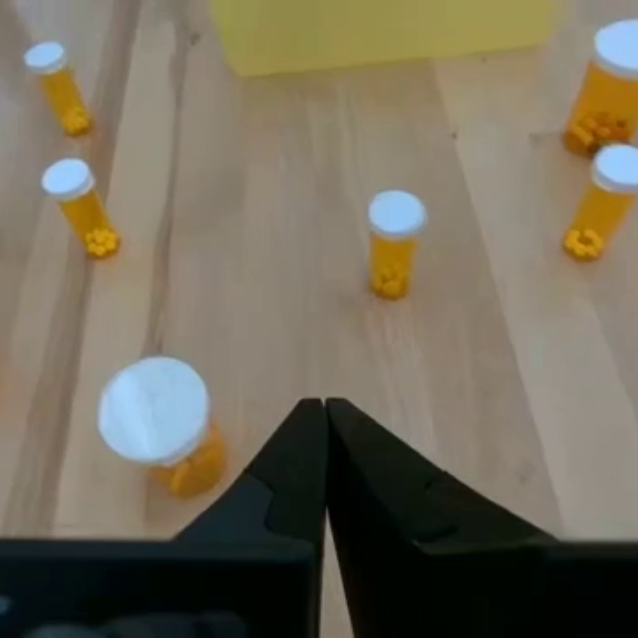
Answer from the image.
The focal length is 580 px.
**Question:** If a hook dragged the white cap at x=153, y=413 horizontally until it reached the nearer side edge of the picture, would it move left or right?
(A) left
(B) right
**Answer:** (A) left

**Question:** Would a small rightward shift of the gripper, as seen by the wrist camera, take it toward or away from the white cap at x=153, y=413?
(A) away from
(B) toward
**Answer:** (A) away from

